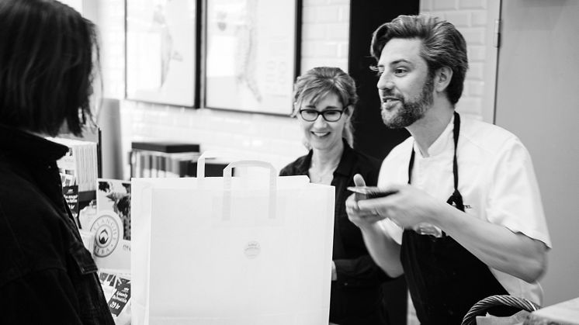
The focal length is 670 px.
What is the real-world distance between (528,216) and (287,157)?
6.98ft

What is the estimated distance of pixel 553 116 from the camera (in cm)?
294

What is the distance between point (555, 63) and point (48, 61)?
7.95 ft

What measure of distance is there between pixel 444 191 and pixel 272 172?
2.41ft

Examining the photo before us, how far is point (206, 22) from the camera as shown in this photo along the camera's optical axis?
4348 millimetres

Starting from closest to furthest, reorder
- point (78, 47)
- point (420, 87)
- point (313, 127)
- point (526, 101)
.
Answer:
point (78, 47), point (420, 87), point (313, 127), point (526, 101)

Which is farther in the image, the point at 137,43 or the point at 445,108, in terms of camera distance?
the point at 137,43

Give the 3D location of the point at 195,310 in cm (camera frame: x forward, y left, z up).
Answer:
(154, 22, -34)

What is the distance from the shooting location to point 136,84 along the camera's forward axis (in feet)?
16.4

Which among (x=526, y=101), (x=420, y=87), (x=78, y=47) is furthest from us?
(x=526, y=101)

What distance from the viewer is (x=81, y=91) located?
1168 mm

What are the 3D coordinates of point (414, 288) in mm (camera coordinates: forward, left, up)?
(2100, -393, -397)

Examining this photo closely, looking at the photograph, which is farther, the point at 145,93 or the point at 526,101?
the point at 145,93

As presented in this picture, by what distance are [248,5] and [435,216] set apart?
2518 millimetres

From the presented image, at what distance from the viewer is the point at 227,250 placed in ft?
5.07

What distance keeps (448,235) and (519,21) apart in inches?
60.3

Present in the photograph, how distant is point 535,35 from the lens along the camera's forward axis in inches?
118

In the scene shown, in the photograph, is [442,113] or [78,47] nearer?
[78,47]

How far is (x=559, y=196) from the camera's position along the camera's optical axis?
9.61ft

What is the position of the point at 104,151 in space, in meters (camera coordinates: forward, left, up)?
(2.68, 0.74, 0.04)

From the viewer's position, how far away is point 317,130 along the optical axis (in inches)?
101

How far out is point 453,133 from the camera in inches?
83.1

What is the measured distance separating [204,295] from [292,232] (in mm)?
254
